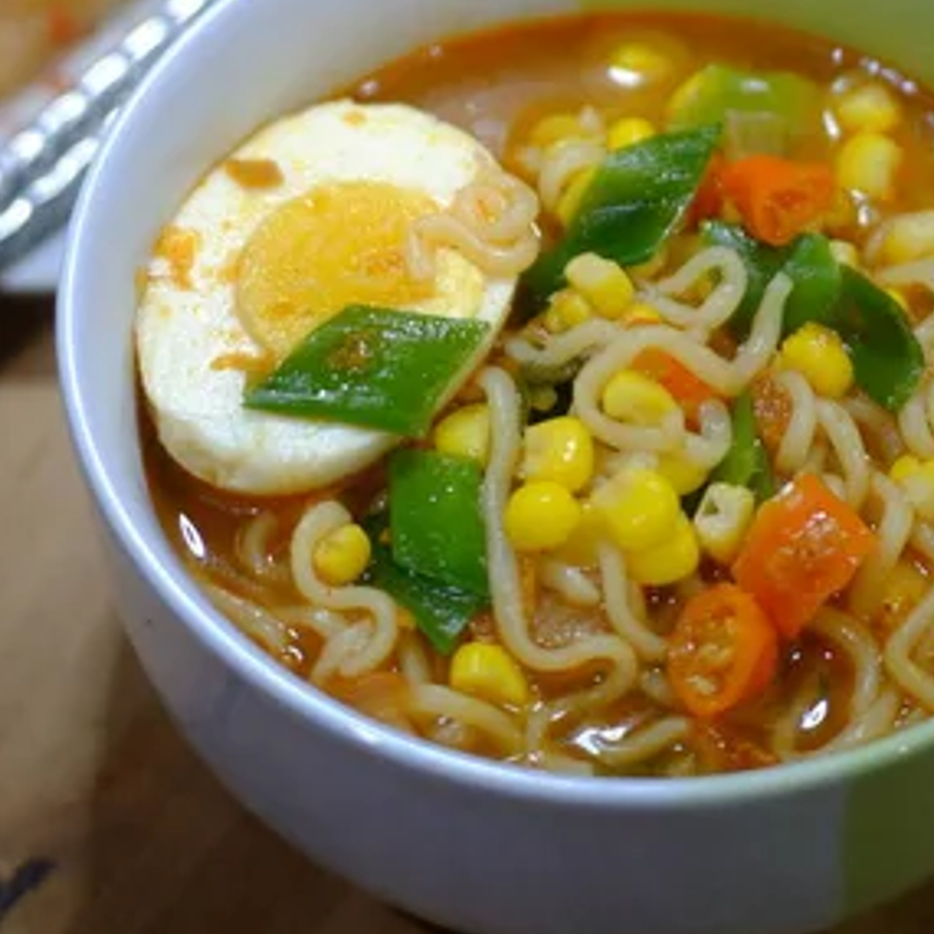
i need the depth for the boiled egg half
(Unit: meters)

0.394

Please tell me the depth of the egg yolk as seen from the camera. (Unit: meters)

0.396

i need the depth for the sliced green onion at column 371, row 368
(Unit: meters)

0.385

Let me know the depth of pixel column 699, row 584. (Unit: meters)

0.376

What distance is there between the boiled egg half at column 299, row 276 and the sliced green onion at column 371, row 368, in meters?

0.017

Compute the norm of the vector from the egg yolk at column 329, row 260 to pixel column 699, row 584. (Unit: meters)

0.060

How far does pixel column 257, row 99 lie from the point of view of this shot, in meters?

0.413

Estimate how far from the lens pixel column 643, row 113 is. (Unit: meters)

0.428

